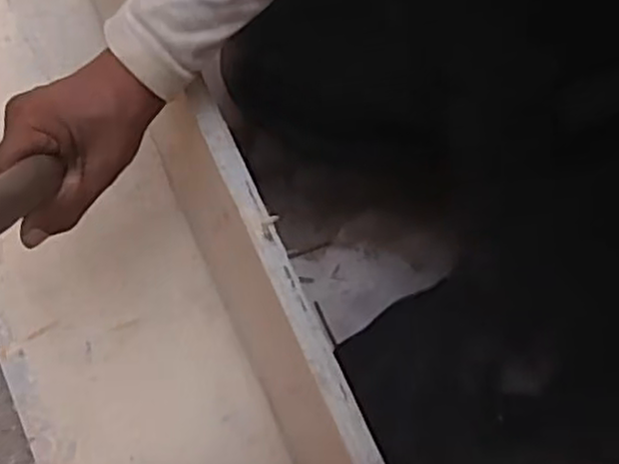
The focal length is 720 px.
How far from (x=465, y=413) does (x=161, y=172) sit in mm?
288

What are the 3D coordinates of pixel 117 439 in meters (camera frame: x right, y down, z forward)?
(-0.141, 0.155, 0.511)

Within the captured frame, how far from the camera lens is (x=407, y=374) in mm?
504

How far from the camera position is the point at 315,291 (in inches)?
25.49

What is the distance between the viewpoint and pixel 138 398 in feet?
1.729

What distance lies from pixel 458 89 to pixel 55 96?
282 millimetres

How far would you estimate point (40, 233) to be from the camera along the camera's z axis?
1.324 ft

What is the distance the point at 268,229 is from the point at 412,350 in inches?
5.09

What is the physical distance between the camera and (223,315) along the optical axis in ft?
1.829

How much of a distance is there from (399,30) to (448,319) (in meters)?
0.199

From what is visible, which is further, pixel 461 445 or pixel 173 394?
pixel 173 394

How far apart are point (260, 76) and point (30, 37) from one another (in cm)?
20.7

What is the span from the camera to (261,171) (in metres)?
0.663

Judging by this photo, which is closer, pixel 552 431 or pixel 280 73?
pixel 552 431

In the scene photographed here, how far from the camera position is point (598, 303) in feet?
1.592

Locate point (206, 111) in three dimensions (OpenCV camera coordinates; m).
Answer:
(-0.070, -0.080, 0.479)

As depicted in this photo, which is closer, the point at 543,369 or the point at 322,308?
the point at 543,369

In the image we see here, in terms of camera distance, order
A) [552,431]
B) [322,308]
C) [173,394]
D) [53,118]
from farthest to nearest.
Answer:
[322,308] > [173,394] > [552,431] > [53,118]

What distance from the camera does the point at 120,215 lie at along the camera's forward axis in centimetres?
56.4

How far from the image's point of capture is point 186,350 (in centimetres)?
54.6

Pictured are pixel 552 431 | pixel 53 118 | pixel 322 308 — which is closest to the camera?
pixel 53 118

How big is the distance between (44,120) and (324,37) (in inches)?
8.95

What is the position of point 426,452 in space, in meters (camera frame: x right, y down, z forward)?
(0.071, 0.142, 0.489)
